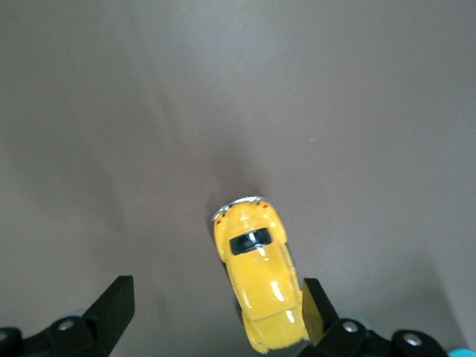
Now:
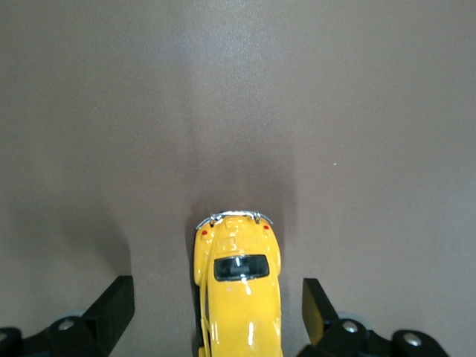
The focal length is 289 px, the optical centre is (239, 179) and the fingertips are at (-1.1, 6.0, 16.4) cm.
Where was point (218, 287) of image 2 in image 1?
[236, 259]
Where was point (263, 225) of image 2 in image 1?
[263, 205]
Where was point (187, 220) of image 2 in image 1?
[206, 217]
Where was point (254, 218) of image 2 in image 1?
[255, 201]
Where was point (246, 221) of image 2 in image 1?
[249, 205]
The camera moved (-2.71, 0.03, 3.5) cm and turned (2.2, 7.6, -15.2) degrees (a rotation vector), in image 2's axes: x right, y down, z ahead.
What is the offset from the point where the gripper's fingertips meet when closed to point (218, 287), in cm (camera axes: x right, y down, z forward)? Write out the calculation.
In image 1: (236, 259)
Lens distortion: small
With the camera's turn undone = (236, 259) rotated by (-2.2, -7.6, 15.2) degrees = (175, 263)
Parallax in x = 175 − 218 = -43 px
Pixels from centre = 175 − 239 = -64 px
Depth = (focal length × move right − pixels from centre × move ahead) / parallax = (289 × (-2.71) − (-64) × 3.5) / (-43) = (-783.19 − (-224)) / (-43) = -559.19 / (-43) = 13.0 cm
Right of the camera = (x − centre x) × depth / focal length = (218 − 239) × 13.0 / 289 = -0.9 cm
Down from the camera = (y − centre y) × depth / focal length = (287 − 179) × 13.0 / 289 = 4.9 cm
Offset = (right, down, depth) − fingertips = (-0.9, 4.9, 13.0) − (-1.1, 6.0, 16.4) = (0.2, -1.1, -3.4) cm
Would closing now pinch that exact spot? maybe
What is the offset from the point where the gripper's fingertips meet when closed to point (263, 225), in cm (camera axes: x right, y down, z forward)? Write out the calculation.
In image 1: (263, 205)
Lens distortion: small
With the camera's turn undone = (263, 205) rotated by (-2.2, -7.6, 15.2) degrees = (216, 216)
Parallax in x = 216 − 263 = -47 px
Pixels from centre = 216 − 239 = -23 px
Depth = (focal length × move right − pixels from centre × move ahead) / parallax = (289 × (-2.71) − (-23) × 3.5) / (-47) = (-783.19 − (-80.5)) / (-47) = -702.69 / (-47) = 15.0 cm
Right of the camera = (x − centre x) × depth / focal length = (263 − 239) × 15.0 / 289 = 1.2 cm
Down from the camera = (y − centre y) × depth / focal length = (225 − 179) × 15.0 / 289 = 2.4 cm
Offset = (right, down, depth) − fingertips = (1.2, 2.4, 15.0) − (-1.1, 6.0, 16.4) = (2.3, -3.6, -1.4) cm
Would closing now pinch that exact spot? no
